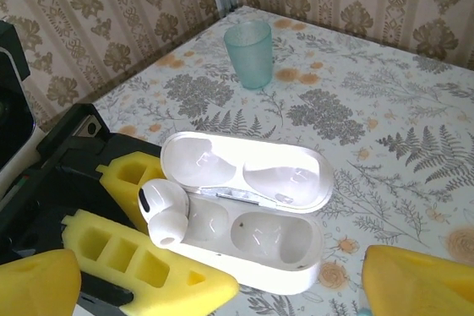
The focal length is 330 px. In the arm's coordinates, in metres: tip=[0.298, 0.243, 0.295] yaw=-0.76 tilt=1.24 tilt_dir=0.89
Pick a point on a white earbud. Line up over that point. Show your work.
White earbud: pixel (162, 199)
Spot straight below the gripper: (235, 291)
Offset right in the image ~ -0.019 m
Offset up in the image ~ 0.022 m
Image right, in the arm's axes = (cos(yaw), sin(yaw)) = (cos(-0.76), sin(-0.76)) = (0.725, -0.689)
Image up, in the arm's axes = (-sin(yaw), cos(yaw)) = (0.689, 0.725)
Move = offset right * image right + offset up * image up = -0.019 * (0.725, -0.689) + 0.022 * (0.689, 0.725) = (0.001, 0.029) m
Goal = tip + move = (0.298, 0.243) + (0.001, 0.029) = (0.299, 0.272) m
Distance to move = sqrt(0.001**2 + 0.029**2) = 0.029 m
Lined up before moving (within 0.02 m)? 0.029 >= 0.02, so no
